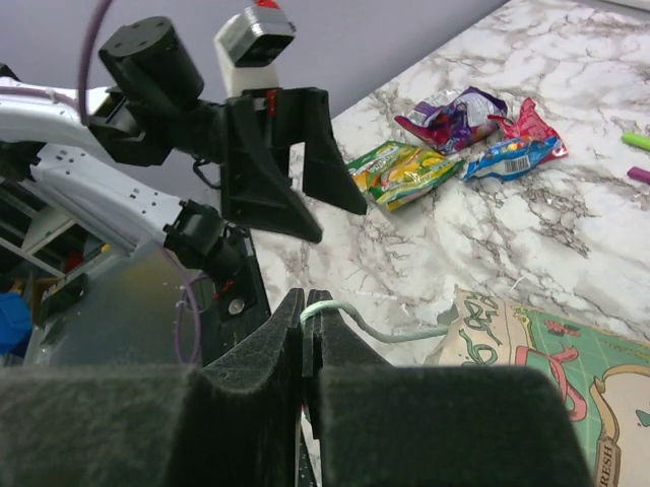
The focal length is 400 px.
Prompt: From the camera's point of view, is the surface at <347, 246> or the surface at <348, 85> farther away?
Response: surface at <348, 85>

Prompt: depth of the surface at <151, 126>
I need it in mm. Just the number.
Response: 378

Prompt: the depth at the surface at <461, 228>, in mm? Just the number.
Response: 527

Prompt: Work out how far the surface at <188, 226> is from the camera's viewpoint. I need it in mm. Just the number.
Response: 575

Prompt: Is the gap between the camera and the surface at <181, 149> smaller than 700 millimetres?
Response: yes

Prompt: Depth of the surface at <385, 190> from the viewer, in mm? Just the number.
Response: 585

